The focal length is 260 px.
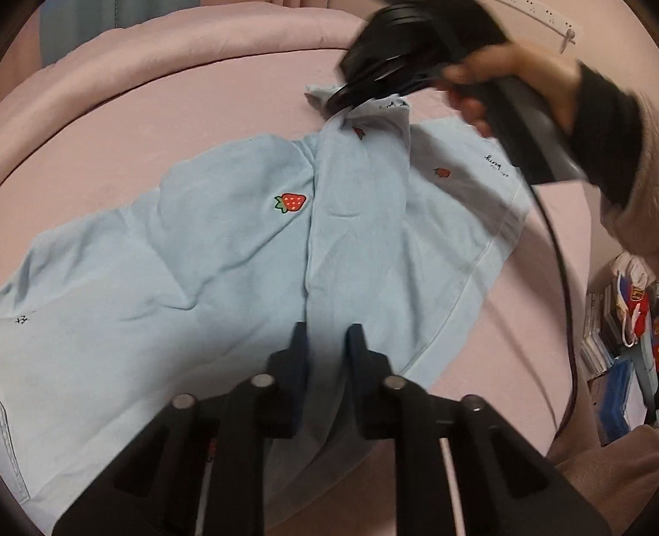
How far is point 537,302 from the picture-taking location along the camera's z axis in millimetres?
144

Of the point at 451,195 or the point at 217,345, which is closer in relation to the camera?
the point at 217,345

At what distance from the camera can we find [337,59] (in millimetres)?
406

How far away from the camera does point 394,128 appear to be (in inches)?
7.29

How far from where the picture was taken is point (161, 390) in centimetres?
8.9

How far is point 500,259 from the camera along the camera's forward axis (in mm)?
157

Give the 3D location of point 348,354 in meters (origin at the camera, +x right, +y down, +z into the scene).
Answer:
(0.008, 0.035, 0.104)

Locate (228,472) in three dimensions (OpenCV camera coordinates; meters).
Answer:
(-0.022, 0.045, 0.042)

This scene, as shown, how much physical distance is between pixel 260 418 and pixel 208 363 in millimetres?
51

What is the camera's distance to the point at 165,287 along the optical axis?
11.2 cm

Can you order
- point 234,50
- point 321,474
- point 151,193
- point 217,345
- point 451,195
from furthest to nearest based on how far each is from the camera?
point 234,50 > point 451,195 > point 151,193 > point 217,345 > point 321,474

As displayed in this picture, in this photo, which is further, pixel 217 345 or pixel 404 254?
pixel 404 254

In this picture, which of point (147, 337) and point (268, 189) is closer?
point (147, 337)

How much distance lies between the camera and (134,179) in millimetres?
147

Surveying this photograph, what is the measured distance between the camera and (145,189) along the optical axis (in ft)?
0.47

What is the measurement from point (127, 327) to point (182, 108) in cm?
24.3

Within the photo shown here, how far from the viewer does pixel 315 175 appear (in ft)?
0.52

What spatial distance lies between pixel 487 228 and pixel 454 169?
66mm

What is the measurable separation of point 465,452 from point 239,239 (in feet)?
0.43

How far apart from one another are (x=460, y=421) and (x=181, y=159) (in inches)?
8.75

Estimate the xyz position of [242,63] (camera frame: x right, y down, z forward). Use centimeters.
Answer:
(-14.7, -34.4, 32.7)

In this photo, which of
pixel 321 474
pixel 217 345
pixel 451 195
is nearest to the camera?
pixel 321 474
